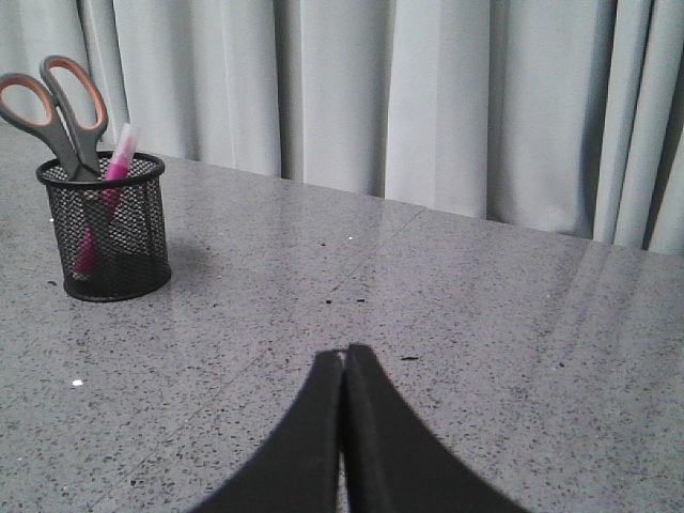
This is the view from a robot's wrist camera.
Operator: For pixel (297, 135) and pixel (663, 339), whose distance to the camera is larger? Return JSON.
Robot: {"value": "pixel (297, 135)"}
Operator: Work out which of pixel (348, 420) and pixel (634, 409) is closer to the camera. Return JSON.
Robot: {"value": "pixel (348, 420)"}
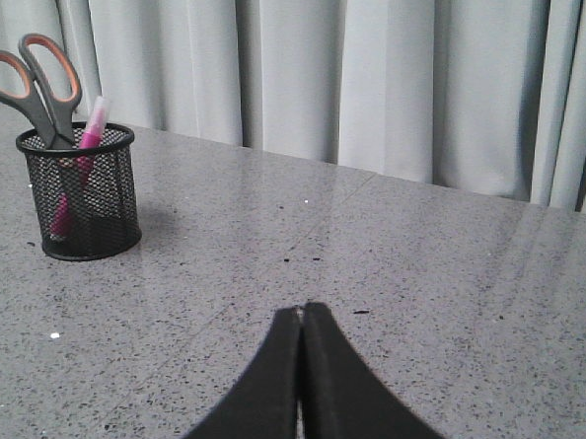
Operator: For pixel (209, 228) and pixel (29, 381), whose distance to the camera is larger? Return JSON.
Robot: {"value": "pixel (209, 228)"}
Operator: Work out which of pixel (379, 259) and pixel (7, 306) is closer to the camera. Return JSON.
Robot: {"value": "pixel (7, 306)"}
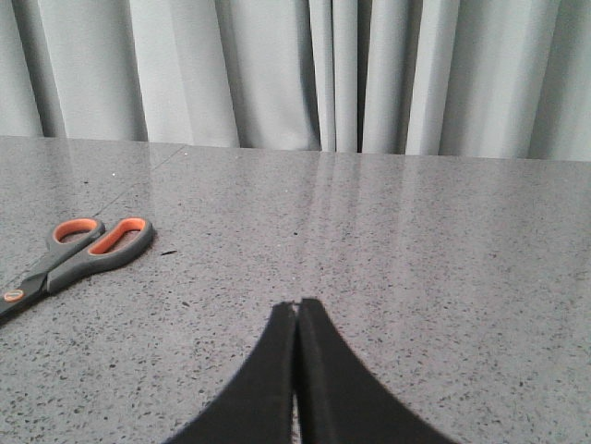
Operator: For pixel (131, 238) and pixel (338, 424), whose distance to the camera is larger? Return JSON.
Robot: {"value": "pixel (131, 238)"}
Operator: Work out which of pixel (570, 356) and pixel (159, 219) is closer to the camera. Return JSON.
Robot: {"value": "pixel (570, 356)"}
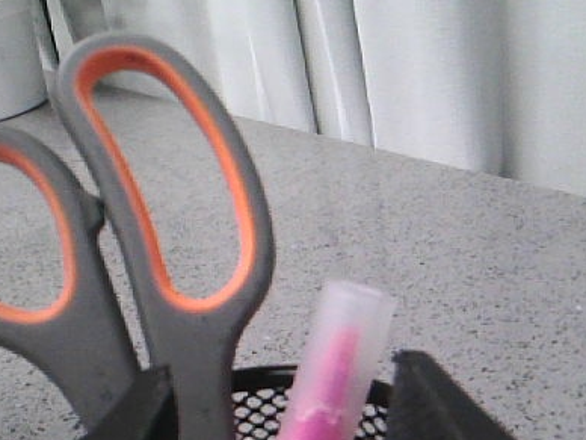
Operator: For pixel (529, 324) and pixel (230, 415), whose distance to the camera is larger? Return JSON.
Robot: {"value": "pixel (529, 324)"}
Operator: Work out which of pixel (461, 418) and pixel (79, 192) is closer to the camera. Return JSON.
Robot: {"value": "pixel (461, 418)"}
